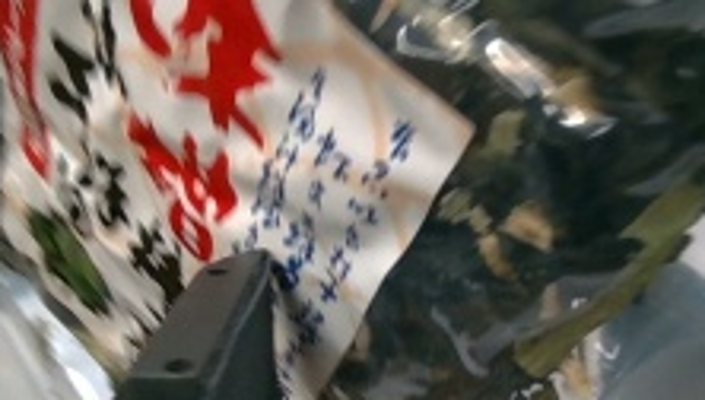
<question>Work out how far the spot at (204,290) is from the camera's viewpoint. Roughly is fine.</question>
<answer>I'd say 0.09 meters.</answer>
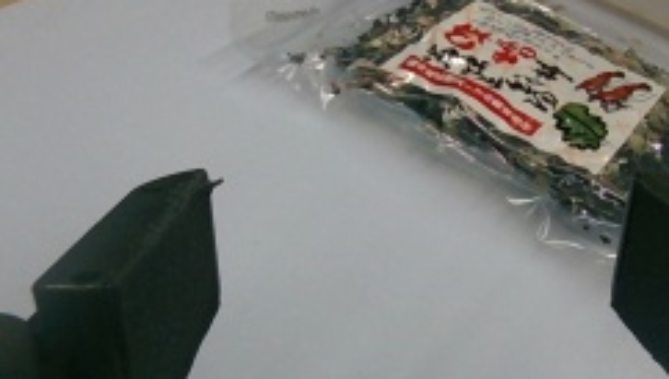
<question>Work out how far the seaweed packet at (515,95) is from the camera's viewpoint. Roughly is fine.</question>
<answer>I'd say 0.29 meters.</answer>
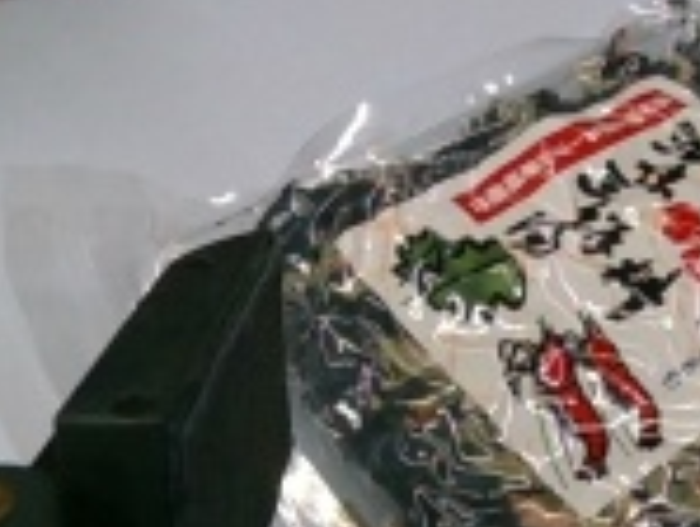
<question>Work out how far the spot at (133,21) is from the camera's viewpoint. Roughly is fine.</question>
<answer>I'd say 0.38 meters.</answer>
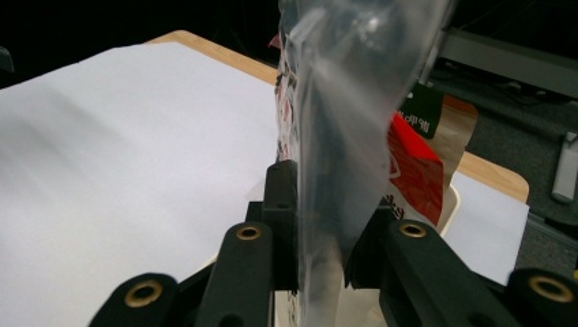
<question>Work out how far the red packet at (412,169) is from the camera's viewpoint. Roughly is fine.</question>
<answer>I'd say 0.18 meters.</answer>
